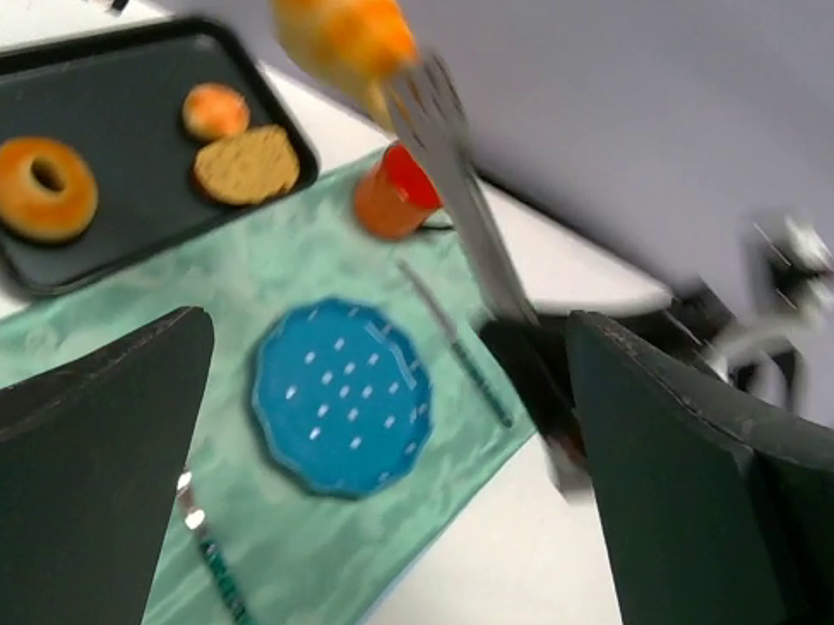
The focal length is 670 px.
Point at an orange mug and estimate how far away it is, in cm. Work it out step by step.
Location: (398, 199)
Edge pixels: (369, 173), (420, 224)
Size in the image = √((420 - 369)² + (224 - 173)²) = 72 px
Real size ≈ 7.9 cm
Depth = focal length · real size / size in the image = 670 · 7.9 / 72 = 73.5 cm
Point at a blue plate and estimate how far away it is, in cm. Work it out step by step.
Location: (341, 396)
Edge pixels: (308, 305), (377, 489)
Size in the image = √((377 - 308)² + (489 - 305)²) = 197 px
Real size ≈ 19.2 cm
Depth = focal length · real size / size in the image = 670 · 19.2 / 197 = 65.3 cm
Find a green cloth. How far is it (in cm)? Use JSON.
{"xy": [314, 560], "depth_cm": 59.4}
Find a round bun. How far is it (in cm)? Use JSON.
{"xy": [40, 184], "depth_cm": 57.7}
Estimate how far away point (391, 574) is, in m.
0.624
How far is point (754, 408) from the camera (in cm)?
9.1
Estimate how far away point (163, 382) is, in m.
0.122
